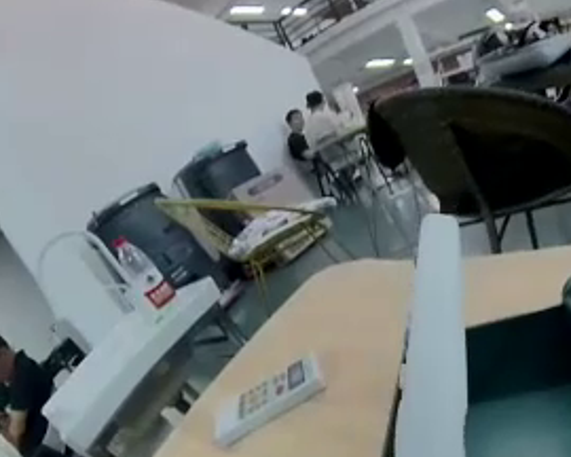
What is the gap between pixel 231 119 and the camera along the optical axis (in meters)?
3.775

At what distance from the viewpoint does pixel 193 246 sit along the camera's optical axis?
2590 millimetres

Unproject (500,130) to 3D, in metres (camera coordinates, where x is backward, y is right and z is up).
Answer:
(-0.558, 0.392, 0.224)

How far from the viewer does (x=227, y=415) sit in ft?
1.087

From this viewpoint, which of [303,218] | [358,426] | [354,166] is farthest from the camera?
[354,166]

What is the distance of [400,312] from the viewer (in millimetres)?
354

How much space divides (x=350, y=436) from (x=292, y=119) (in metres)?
4.411

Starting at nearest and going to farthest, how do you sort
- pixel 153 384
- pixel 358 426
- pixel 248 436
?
pixel 358 426 < pixel 248 436 < pixel 153 384

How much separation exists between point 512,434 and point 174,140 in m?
3.423

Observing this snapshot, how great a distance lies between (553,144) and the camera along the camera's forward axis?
529 mm

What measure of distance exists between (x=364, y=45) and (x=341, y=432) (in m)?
6.633

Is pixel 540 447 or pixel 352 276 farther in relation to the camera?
pixel 352 276

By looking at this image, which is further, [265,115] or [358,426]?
[265,115]

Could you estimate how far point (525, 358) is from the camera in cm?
15.9

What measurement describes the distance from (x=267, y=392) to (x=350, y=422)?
4.56 inches

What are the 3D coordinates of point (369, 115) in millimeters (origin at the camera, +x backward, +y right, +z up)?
(-811, 187, 286)

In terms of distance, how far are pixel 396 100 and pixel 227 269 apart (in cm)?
231.5

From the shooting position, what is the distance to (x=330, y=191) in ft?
14.216

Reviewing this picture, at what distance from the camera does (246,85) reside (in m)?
4.059

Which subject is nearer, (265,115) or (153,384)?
(153,384)

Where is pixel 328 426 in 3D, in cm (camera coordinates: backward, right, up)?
(-24.8, 2.7, -16.9)

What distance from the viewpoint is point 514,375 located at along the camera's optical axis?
0.536 ft

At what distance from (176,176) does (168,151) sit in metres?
0.309
